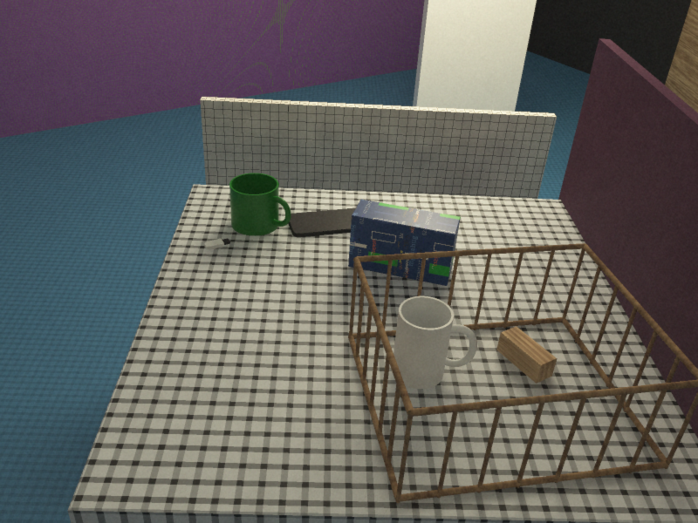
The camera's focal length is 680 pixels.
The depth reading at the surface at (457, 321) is 103.2 cm.
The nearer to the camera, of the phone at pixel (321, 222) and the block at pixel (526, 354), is the block.
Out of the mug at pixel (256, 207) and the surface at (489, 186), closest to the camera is the mug at pixel (256, 207).
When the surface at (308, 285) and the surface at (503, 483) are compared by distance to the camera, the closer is the surface at (503, 483).
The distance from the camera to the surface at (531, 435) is 73.3 cm.
